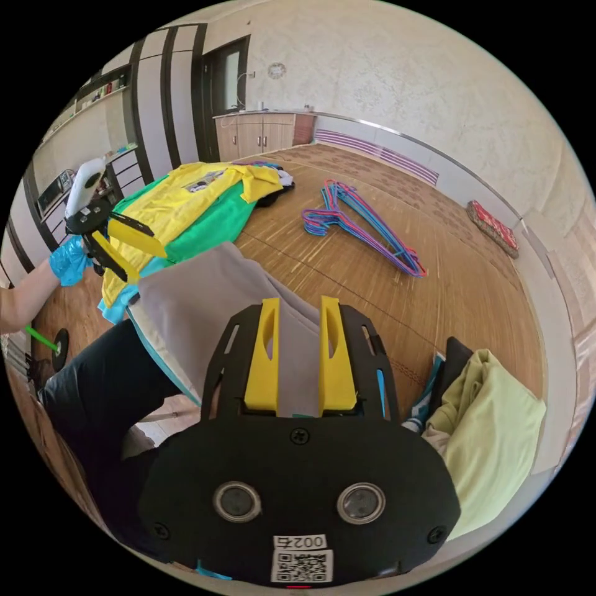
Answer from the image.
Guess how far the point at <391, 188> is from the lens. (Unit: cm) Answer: About 97.4 cm.
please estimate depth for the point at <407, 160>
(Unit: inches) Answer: Around 52.3 in.
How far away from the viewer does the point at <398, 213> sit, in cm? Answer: The depth is 74.3 cm.
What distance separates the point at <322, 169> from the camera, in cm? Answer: It's 100.5 cm away.
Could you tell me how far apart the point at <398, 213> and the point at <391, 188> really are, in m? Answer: I get 0.438 m.
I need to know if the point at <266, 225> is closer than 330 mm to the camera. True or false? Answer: false
